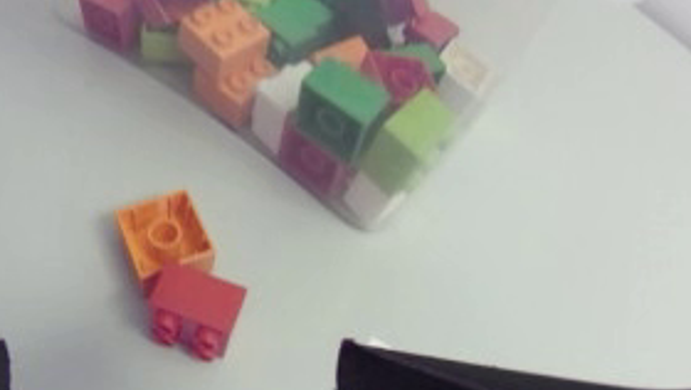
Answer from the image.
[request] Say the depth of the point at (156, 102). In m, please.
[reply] 0.27 meters
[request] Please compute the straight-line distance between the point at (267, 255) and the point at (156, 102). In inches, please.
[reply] 4 inches
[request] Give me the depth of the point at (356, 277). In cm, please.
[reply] 25 centimeters
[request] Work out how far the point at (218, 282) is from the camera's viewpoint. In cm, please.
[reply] 20 centimeters
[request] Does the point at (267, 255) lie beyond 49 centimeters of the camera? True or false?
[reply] False
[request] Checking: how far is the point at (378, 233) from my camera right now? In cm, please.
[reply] 27 centimeters
